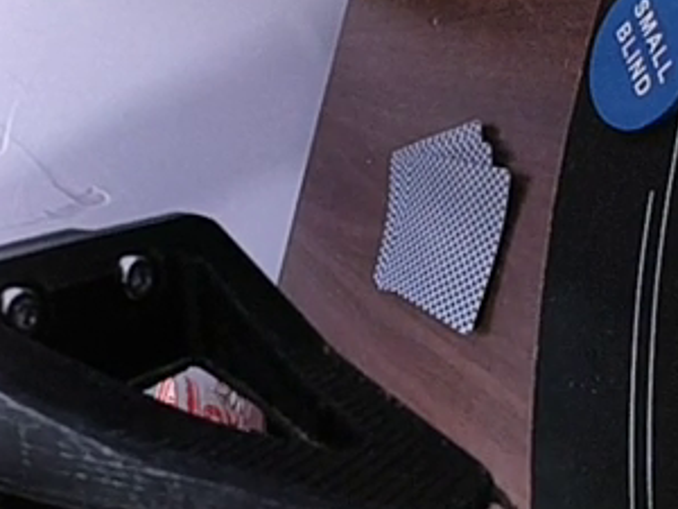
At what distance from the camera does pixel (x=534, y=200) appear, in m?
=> 0.262
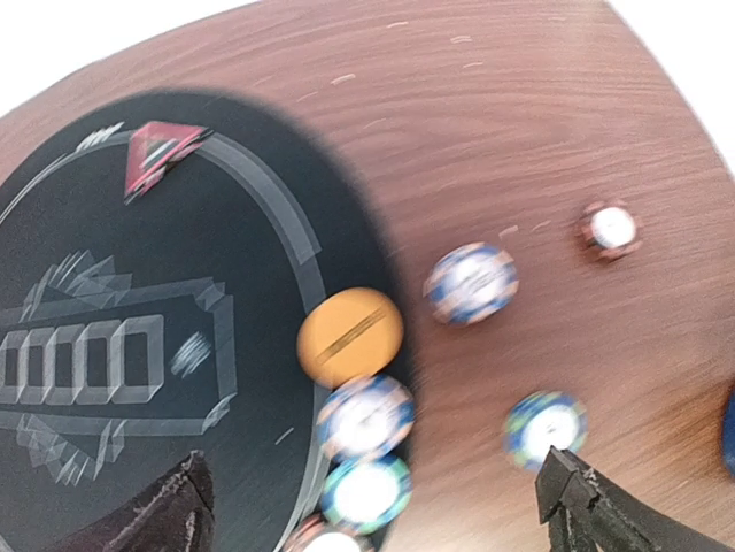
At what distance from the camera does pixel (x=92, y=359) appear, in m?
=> 0.214
